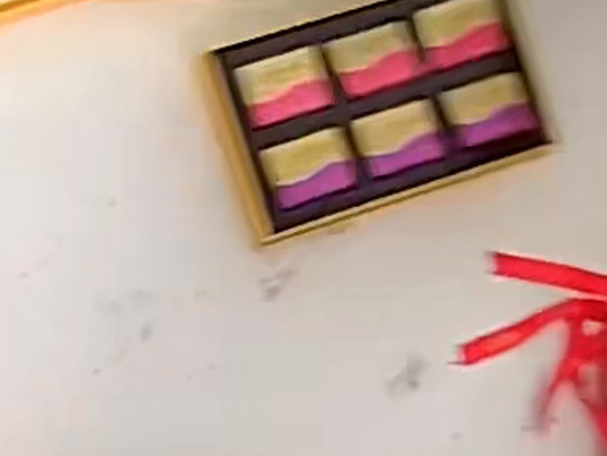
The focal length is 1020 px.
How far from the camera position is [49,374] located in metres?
0.531

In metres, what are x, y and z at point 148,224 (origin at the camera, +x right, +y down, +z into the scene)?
(-0.081, -0.001, 0.533)

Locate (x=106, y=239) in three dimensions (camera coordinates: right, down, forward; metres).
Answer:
(-0.103, 0.006, 0.532)

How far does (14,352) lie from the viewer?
0.527 meters

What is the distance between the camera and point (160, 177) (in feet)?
1.740

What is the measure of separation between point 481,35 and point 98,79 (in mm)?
199

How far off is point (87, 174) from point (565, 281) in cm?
26.6

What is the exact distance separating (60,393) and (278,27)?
220mm

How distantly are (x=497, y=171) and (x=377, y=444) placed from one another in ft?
0.524

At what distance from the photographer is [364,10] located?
537 millimetres

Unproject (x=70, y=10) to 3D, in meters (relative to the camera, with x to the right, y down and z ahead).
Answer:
(-0.115, -0.106, 0.509)

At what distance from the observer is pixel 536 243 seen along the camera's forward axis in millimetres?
576

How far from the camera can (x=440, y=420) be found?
56.1 centimetres

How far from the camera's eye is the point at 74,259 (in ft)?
1.740

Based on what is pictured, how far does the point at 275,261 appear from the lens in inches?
21.48

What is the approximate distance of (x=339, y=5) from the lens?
532mm
